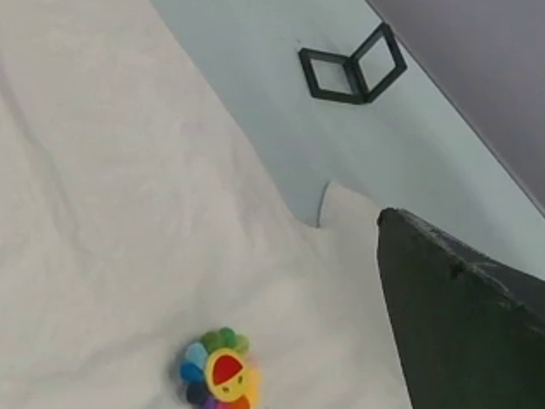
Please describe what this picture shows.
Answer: The picture shows a multicoloured flower-shaped item on pale fabric, with a black geometric frame on a light bluish-grey surface beyond it and a dark object at the right edge.
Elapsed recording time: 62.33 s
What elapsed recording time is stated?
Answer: The stated elapsed recording time is 62.33 s.
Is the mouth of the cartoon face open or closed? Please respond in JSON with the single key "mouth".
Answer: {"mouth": "open"}
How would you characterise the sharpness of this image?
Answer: The image is somewhat soft, with little fine detail visible.
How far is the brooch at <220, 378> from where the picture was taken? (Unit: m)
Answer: 0.514 metres
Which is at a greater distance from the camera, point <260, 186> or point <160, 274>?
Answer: Point <260, 186>
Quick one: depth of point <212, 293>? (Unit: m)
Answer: 0.569 metres
